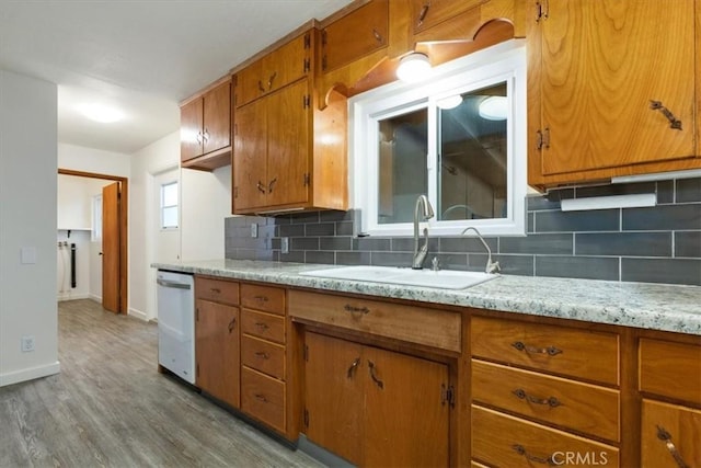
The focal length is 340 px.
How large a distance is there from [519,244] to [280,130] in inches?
62.6

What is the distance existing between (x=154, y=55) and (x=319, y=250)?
72.0 inches

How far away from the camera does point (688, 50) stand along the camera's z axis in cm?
100

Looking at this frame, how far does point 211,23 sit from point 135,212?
382 cm

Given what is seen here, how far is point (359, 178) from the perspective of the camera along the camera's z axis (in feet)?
7.40

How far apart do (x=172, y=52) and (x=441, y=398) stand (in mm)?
2727

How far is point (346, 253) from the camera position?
2.28 m

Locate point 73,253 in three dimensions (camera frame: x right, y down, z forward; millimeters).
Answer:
(-5405, 385, 6660)

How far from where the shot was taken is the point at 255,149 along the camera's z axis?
2.44 meters

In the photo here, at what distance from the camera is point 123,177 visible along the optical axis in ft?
16.6

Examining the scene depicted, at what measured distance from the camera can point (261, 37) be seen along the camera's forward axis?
2.26 meters

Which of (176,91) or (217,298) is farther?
(176,91)

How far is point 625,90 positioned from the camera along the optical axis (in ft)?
3.59

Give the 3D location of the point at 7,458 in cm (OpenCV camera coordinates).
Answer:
(-175, 114, 174)

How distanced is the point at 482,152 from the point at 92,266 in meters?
7.52

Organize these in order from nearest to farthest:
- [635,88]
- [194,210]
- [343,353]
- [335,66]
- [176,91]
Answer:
[635,88] < [343,353] < [335,66] < [176,91] < [194,210]

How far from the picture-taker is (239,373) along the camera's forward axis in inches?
80.3

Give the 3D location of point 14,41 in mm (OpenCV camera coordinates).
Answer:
(-2228, -1279, 2262)

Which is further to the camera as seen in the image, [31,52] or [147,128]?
[147,128]

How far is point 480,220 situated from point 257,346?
1.40 m

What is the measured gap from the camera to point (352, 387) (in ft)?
5.07

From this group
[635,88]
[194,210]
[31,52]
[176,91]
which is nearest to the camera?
[635,88]

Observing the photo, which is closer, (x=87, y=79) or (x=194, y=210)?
(x=87, y=79)
